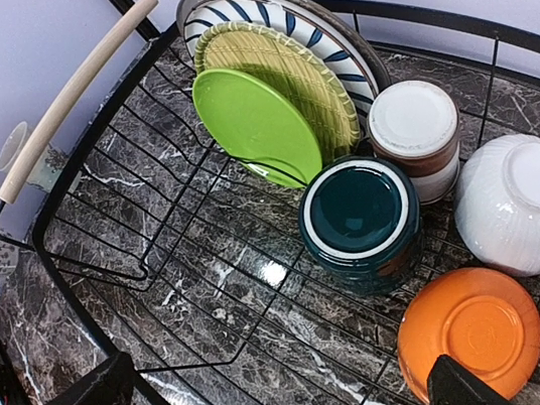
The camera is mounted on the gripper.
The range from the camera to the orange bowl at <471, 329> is 18 centimeters.
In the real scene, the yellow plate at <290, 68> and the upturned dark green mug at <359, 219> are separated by 14 centimeters, point to point.
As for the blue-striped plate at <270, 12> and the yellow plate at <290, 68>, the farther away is the yellow plate.
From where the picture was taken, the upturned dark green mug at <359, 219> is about 21 centimeters away.
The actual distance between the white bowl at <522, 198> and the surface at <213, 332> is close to 31 centimeters.
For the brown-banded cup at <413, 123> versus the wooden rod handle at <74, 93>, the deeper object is the wooden rod handle.
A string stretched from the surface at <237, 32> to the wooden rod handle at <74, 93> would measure 16 centimeters.
